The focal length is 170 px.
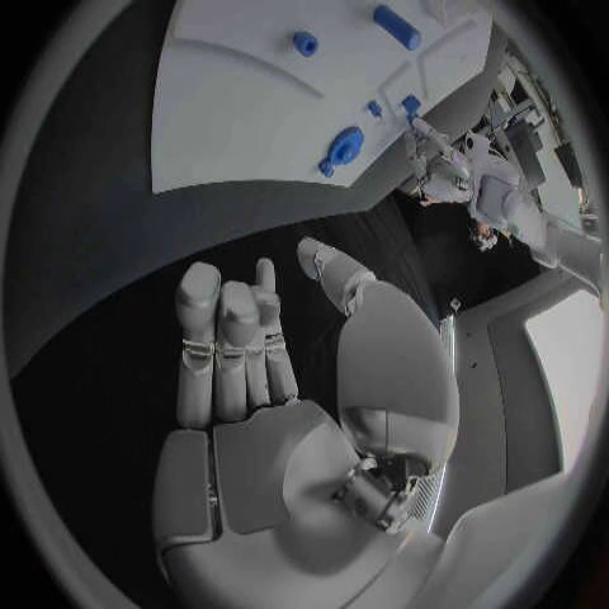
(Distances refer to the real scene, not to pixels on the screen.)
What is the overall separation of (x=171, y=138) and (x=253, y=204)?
0.17 meters

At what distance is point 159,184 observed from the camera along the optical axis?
4.36 inches

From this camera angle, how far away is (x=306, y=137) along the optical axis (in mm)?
173

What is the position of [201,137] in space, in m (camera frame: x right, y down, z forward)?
(-0.082, -0.111, 0.104)

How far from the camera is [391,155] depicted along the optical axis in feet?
1.10

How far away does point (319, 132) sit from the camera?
0.569ft

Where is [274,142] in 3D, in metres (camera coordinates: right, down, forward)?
(-0.027, -0.143, 0.157)

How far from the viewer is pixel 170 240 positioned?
188 millimetres

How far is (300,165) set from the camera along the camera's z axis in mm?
220

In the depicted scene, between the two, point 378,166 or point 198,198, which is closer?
point 198,198

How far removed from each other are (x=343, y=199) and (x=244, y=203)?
1.111ft

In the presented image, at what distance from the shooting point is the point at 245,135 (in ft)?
0.42

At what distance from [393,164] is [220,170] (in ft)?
1.59

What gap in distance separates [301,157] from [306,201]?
0.489 ft

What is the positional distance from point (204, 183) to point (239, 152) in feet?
0.15

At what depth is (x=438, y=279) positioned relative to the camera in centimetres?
274.5

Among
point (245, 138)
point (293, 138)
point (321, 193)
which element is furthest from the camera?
point (321, 193)

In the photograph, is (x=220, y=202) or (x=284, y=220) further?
(x=284, y=220)

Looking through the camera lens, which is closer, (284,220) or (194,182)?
(194,182)

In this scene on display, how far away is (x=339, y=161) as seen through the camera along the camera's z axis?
226 mm

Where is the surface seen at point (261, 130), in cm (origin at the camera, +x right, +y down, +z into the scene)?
(-3.7, -13.6, 13.3)

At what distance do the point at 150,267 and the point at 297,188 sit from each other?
26.5 cm

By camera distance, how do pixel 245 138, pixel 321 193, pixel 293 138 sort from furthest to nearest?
pixel 321 193
pixel 293 138
pixel 245 138
